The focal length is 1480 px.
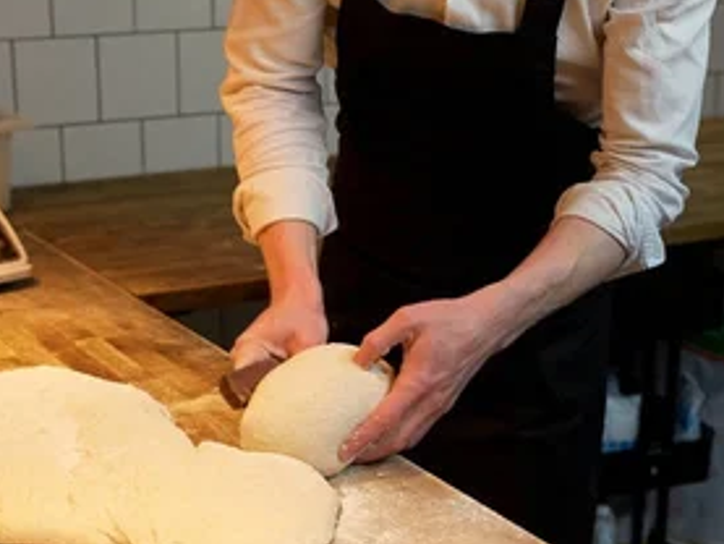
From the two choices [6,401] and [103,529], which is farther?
[6,401]

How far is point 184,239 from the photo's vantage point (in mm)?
2101

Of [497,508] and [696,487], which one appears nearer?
[497,508]

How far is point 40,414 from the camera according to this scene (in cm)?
129

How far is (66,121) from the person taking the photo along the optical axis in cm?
239

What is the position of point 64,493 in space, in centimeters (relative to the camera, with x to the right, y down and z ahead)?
(-23, 17, 113)

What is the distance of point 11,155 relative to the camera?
2.31 m

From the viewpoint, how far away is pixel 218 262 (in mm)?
1978

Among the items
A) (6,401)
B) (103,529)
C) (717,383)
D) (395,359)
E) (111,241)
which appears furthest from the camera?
(717,383)

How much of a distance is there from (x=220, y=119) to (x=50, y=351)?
104 cm

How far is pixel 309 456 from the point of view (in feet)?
4.04

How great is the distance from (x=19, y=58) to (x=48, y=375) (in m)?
1.06

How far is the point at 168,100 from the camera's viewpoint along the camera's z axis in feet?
8.11

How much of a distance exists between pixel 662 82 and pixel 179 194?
1.09m

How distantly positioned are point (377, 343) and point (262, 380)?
11 centimetres

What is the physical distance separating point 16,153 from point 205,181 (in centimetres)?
31

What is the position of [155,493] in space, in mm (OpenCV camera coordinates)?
(-158, 169, 1125)

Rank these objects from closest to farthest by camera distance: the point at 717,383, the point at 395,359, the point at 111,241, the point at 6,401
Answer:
the point at 6,401 → the point at 395,359 → the point at 111,241 → the point at 717,383

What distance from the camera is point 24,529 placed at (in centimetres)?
109

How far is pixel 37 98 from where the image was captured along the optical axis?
92.8 inches

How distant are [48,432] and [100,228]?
0.92 m

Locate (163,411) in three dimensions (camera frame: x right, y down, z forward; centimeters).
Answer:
(-18, 13, 133)

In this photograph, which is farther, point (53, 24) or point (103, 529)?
point (53, 24)
